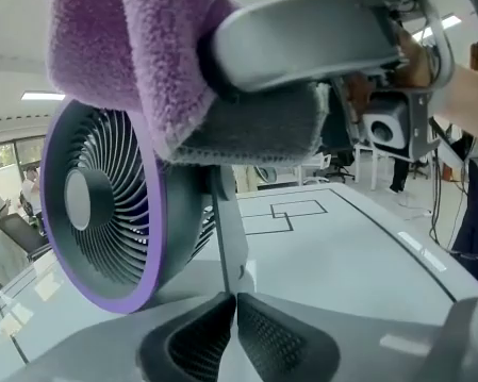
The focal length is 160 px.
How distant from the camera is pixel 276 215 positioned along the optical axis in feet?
0.915

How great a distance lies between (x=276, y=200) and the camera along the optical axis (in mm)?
350

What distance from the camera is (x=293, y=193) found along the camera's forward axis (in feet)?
1.235

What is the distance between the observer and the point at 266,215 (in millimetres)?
285

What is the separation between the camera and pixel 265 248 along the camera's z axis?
0.197m

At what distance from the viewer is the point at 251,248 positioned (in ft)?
0.658

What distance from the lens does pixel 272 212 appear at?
0.295 m

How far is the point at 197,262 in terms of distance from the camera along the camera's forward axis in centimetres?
19.0

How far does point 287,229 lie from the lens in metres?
0.230
